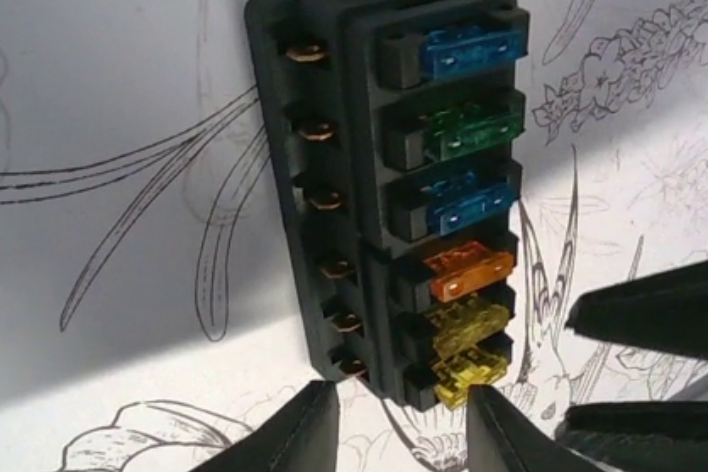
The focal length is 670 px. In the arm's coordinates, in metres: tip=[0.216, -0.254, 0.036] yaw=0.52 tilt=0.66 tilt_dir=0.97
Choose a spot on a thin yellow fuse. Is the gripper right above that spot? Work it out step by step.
Thin yellow fuse: pixel (464, 322)
Spot straight below the gripper: (343, 359)
Error right in the picture ~ 0.021 m
Error up in the picture ~ 0.014 m
Picture right, in the arm's axes = (cos(yaw), sin(yaw)) = (cos(0.52), sin(0.52)) = (0.868, 0.497)
Picture up, in the arm's axes = (-sin(yaw), cos(yaw)) = (-0.497, 0.868)
Move = error right * picture right + error up * picture up = 0.021 * (0.868, 0.497) + 0.014 * (-0.497, 0.868) = (0.011, 0.023) m
Goal = tip + move = (0.216, -0.254) + (0.011, 0.023) = (0.227, -0.231) m
Length of the move = sqrt(0.011**2 + 0.023**2) = 0.025 m
Lined up (within 0.02 m)? 0.025 >= 0.02, so no
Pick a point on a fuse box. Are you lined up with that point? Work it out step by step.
Fuse box: pixel (385, 54)
Spot straight below the gripper: (343, 359)
Error right in the picture ~ 0.004 m
Error up in the picture ~ 0.073 m
Picture right, in the arm's axes = (cos(yaw), sin(yaw)) = (cos(0.52), sin(0.52)) = (0.868, 0.497)
Picture up, in the arm's axes = (-sin(yaw), cos(yaw)) = (-0.497, 0.868)
Move = error right * picture right + error up * picture up = 0.004 * (0.868, 0.497) + 0.073 * (-0.497, 0.868) = (-0.033, 0.065) m
Goal = tip + move = (0.216, -0.254) + (-0.033, 0.065) = (0.183, -0.189) m
Length of the move = sqrt((-0.033)**2 + 0.065**2) = 0.073 m
Lined up (within 0.02 m)? 0.073 >= 0.02, so no
